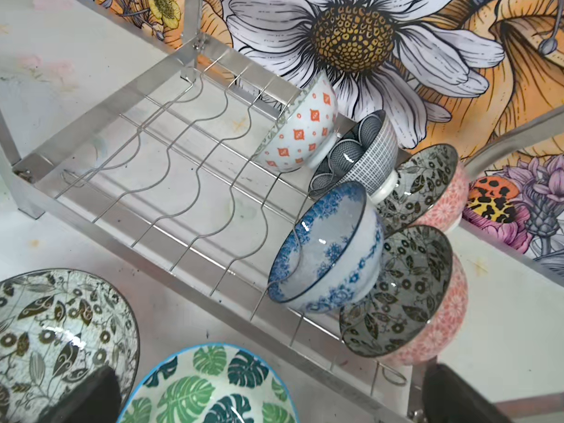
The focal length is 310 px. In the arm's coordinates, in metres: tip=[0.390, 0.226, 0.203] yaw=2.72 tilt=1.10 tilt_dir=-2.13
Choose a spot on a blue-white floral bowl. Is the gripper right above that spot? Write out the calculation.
Blue-white floral bowl: at (327, 247)
Going straight down, the gripper lands at: (204, 419)
Gap right in the image ≈ 0.103 m
Gap up in the image ≈ 0.135 m
Image right, in the arm's axes = (cos(yaw), sin(yaw)) = (cos(2.72), sin(2.72)) = (-0.912, 0.409)
Image up, in the arm's axes = (-sin(yaw), cos(yaw)) = (-0.409, -0.912)
Move = gap right × image right + gap up × image up = 0.103 × (-0.912, 0.409) + 0.135 × (-0.409, -0.912) = (-0.149, -0.081) m
Goal = tip + move = (0.390, 0.226) + (-0.149, -0.081) = (0.241, 0.145) m
Distance to move = √((-0.149)² + (-0.081)²) = 0.170 m
Lined up (within 0.02 m)? 0.170 ≥ 0.02, so no
